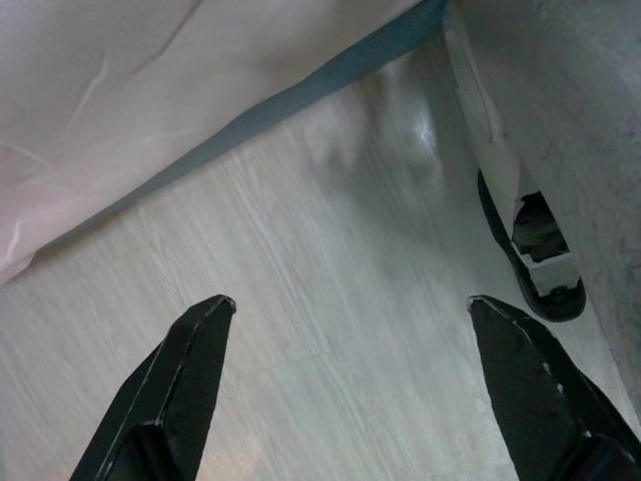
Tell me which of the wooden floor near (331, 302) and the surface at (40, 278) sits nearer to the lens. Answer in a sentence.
Weighing the wooden floor near (331, 302) against the surface at (40, 278) for camera distance, the nearer is the wooden floor near (331, 302).

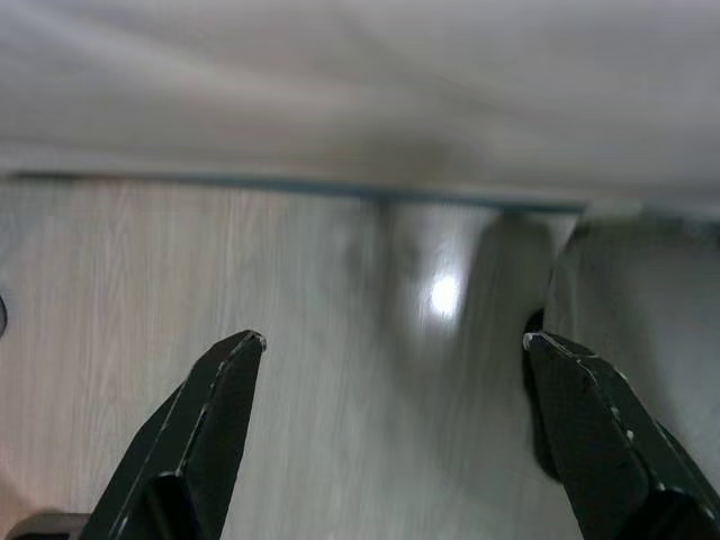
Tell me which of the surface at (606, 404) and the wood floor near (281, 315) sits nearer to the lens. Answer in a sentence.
Weighing the surface at (606, 404) against the wood floor near (281, 315) for camera distance, the nearer is the surface at (606, 404).

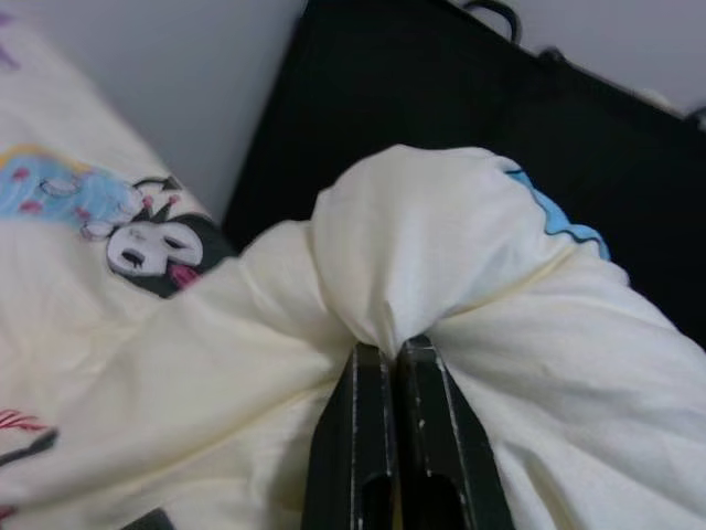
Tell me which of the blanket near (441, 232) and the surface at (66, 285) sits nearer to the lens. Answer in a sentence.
Weighing the blanket near (441, 232) against the surface at (66, 285) for camera distance, the nearer is the blanket near (441, 232).

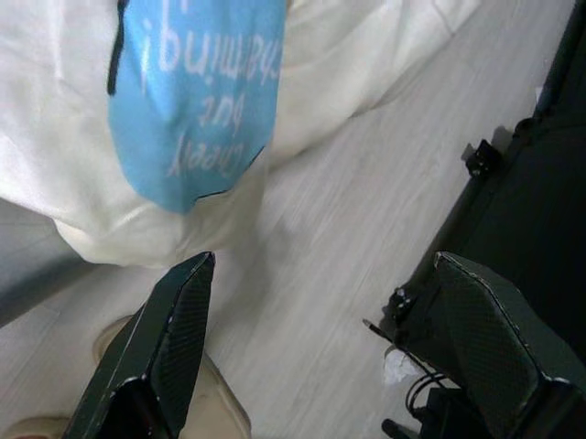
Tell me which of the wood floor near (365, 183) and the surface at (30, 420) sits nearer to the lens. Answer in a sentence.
Weighing the wood floor near (365, 183) against the surface at (30, 420) for camera distance, the nearer is the surface at (30, 420).

